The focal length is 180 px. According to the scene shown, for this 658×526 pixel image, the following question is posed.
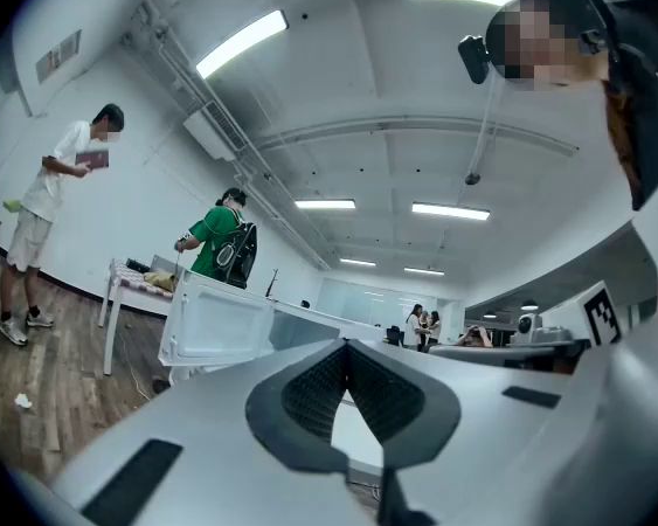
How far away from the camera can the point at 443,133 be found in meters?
1.880

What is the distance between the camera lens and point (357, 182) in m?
3.518

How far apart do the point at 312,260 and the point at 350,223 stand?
2.216 meters

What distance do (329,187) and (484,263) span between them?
4803mm

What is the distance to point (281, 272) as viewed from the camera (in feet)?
16.850

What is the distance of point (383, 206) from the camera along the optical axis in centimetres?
398.2

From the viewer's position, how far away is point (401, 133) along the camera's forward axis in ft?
7.077

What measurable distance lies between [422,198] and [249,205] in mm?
3863

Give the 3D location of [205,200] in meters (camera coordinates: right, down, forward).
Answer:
(-2.260, -1.090, 2.753)

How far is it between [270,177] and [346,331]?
3.269 metres

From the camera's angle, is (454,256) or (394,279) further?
(394,279)

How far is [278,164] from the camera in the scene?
3531 millimetres

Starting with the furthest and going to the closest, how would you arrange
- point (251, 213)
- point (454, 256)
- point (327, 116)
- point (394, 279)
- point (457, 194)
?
point (394, 279), point (454, 256), point (251, 213), point (457, 194), point (327, 116)

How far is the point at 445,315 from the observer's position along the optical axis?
5.166m

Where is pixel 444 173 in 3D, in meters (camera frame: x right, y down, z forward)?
(2.065, -1.602, 2.538)

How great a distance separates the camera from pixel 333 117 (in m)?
2.087

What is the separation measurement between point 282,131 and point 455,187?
334.1 centimetres

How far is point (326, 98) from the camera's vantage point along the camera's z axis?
1825mm

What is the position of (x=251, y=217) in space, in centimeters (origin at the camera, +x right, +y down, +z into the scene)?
(-181.5, -103.1, 389.9)

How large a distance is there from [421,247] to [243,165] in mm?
5274

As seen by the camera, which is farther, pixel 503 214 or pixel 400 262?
pixel 400 262

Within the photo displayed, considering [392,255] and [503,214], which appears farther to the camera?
[392,255]

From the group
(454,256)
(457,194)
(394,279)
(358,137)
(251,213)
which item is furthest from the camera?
(394,279)
